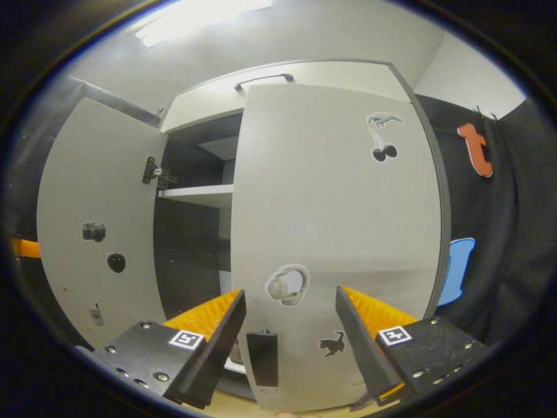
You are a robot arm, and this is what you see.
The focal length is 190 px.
From the viewpoint, the surface at (145, 195) is farther than the surface at (389, 151) by approximately 0.135 metres.
From the viewpoint, the surface at (444, 176) is farther than the surface at (227, 309) by approximately 0.058 metres.
From the viewpoint, the surface at (153, 155) is farther than the surface at (348, 157) by approximately 0.143 metres.
As far as I can tell, the surface at (386, 139) is 0.177 metres from the camera.
The segment joining the surface at (227, 309) and the surface at (153, 155) has a length of 0.375 metres.
